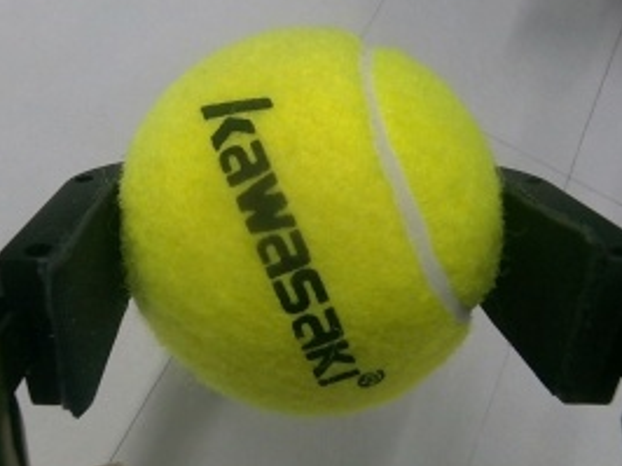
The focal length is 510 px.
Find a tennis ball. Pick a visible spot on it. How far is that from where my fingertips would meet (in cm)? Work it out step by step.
Where the fingertips would meet: pixel (291, 221), depth ≈ 10.8 cm
Tennis ball: pixel (312, 225), depth ≈ 7.6 cm
Forward = object depth - fingertip depth = 7.6 - 10.8 = -3.2 cm
Right of the fingertips ≈ 0.2 cm
Down from the fingertips ≈ 0.2 cm
Total distance = √(forward² + right² + down²) = √((-3.2)² + 0.2² + 0.2²) = 3.2 cm
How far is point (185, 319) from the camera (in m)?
0.09
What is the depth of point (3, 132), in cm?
16.5
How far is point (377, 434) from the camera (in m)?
0.15
